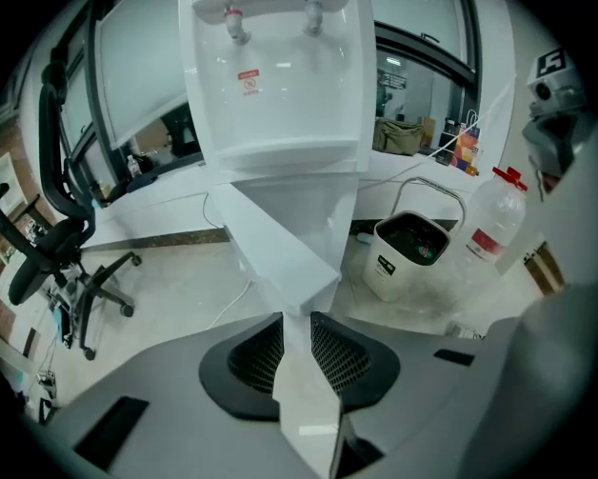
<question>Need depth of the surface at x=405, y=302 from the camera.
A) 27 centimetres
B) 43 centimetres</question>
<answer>B)</answer>
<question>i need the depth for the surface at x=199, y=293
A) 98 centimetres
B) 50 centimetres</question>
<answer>B)</answer>
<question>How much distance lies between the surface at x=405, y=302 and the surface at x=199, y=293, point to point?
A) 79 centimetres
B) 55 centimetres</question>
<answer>A)</answer>
